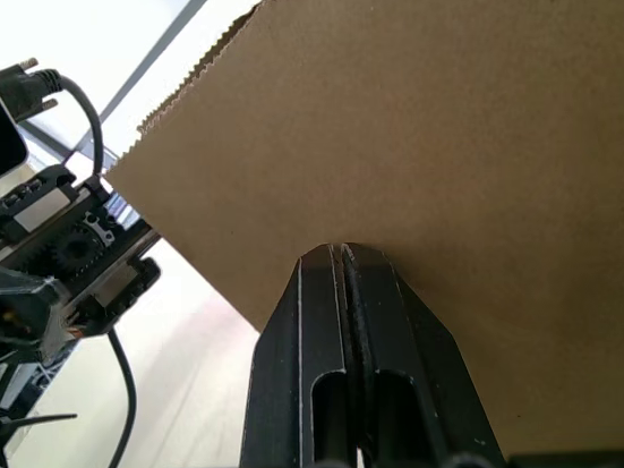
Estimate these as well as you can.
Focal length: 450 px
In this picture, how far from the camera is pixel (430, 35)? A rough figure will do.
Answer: 76 millimeters
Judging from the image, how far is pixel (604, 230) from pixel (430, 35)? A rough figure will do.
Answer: 47 millimeters
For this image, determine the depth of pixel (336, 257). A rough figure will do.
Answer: 92 millimeters
